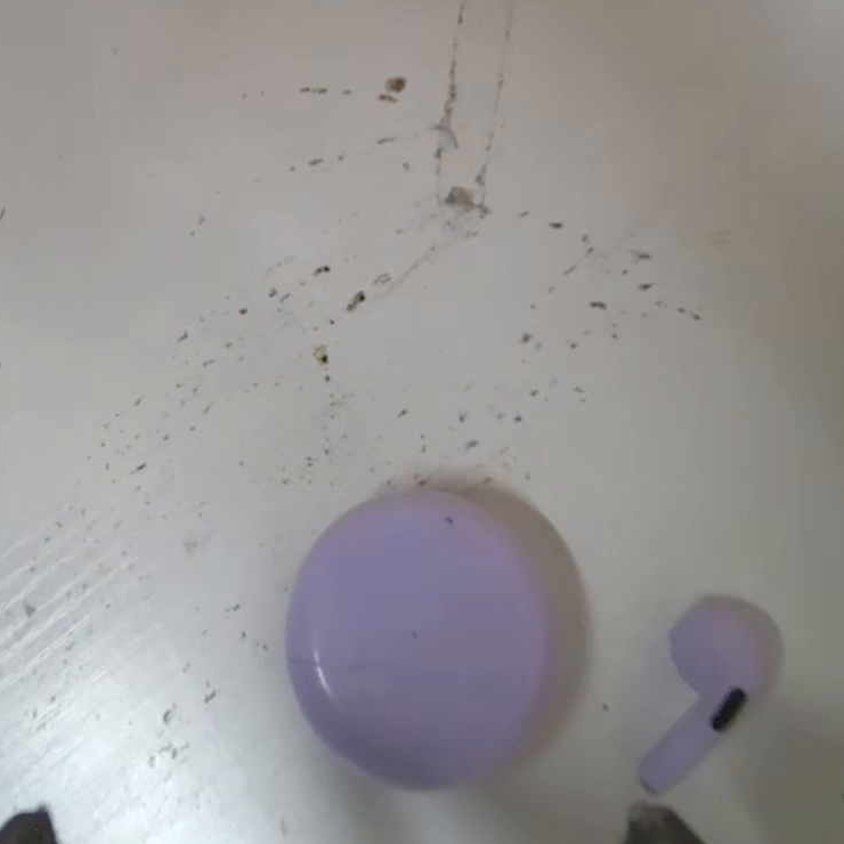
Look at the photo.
Question: Pulling the lilac earbud seen at 712,684 toward the side edge of the photo it's farthest from: left or right?
[a] left [b] right
Answer: [a]

Question: A person stands in front of the camera, facing it. Which of their hands, left or right, is nearer to the lilac earbud seen at 712,684?
[a] left [b] right
Answer: [a]

